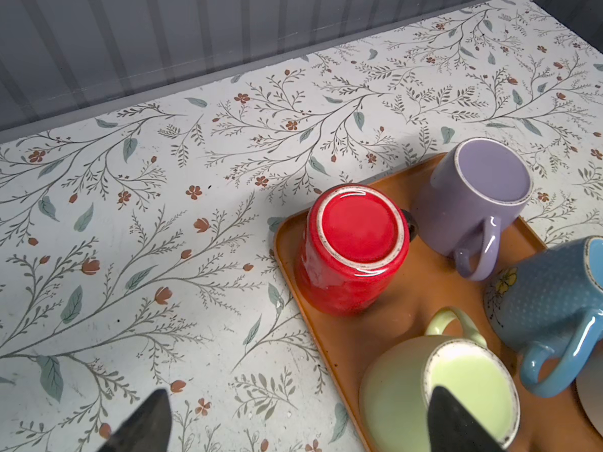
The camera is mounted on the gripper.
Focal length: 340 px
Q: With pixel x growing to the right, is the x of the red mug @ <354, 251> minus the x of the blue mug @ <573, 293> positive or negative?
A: negative
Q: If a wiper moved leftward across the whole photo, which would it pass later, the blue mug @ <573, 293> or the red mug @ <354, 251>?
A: the red mug
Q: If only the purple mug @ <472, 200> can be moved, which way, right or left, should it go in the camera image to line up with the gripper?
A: left
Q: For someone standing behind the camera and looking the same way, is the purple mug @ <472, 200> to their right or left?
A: right
